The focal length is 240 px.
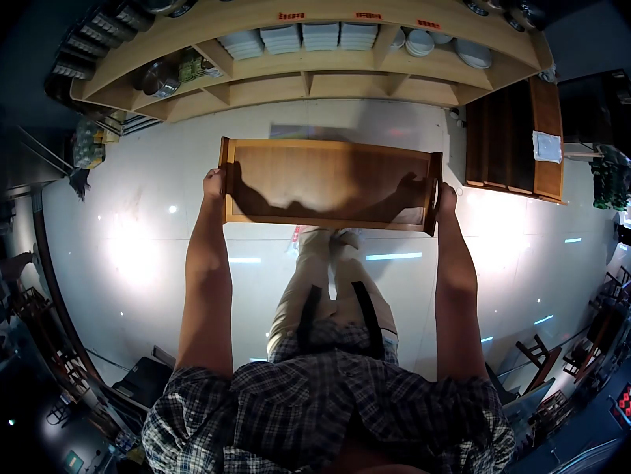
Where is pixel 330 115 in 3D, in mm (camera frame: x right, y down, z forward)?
(80, -674, 1225)

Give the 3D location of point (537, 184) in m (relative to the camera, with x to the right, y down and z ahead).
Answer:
(0.914, -0.203, 0.657)

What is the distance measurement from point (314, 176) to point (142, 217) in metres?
1.460

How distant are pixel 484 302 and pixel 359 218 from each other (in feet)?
5.314

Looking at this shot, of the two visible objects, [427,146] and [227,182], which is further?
[427,146]

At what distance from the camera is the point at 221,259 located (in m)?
0.395

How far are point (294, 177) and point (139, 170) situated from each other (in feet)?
4.755

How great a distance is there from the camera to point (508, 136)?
2.666 feet

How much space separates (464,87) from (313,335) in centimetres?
143.3

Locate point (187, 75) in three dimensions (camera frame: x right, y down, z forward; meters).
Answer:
(-0.570, -0.701, 0.773)

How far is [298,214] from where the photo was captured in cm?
71.2

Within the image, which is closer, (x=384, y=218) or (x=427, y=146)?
(x=384, y=218)

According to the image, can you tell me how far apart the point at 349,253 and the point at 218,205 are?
84.2 centimetres

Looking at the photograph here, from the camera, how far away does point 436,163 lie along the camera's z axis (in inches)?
25.35

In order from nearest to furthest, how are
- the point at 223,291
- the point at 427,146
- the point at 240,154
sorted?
the point at 223,291 < the point at 240,154 < the point at 427,146

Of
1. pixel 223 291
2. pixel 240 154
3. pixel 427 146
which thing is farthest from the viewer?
pixel 427 146

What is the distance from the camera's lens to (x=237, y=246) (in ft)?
4.598

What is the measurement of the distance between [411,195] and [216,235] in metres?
0.557

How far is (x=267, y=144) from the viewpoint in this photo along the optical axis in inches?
25.82

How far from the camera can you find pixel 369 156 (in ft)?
2.153

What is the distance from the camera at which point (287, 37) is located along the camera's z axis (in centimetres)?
66.4

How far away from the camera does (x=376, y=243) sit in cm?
137.2

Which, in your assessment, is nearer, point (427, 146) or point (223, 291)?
point (223, 291)
